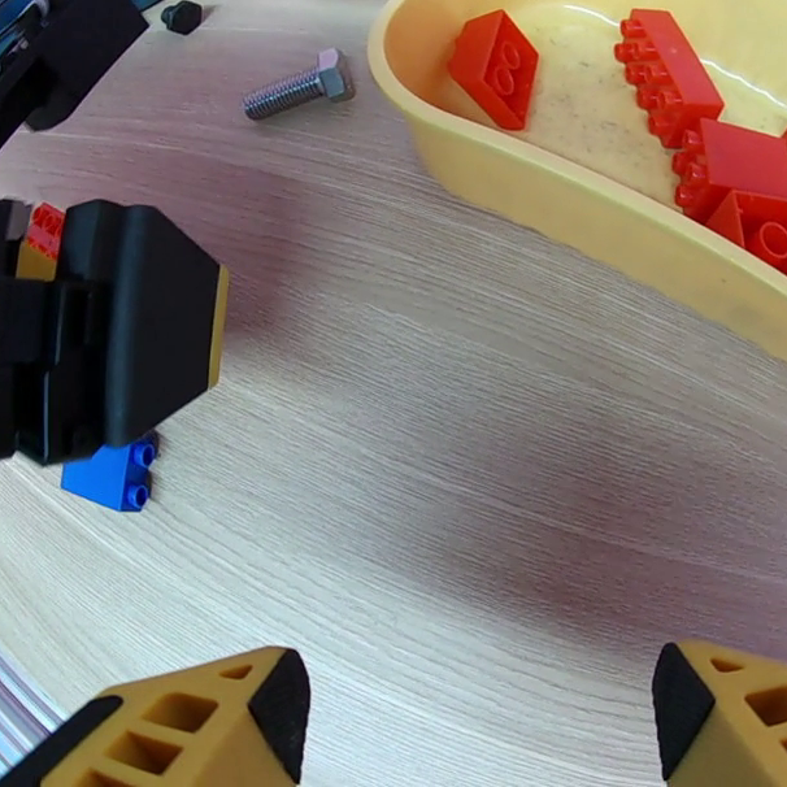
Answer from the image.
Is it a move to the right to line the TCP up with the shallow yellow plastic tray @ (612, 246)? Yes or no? yes
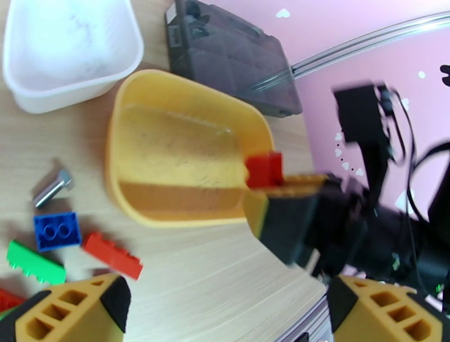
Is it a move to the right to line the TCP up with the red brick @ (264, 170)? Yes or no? yes
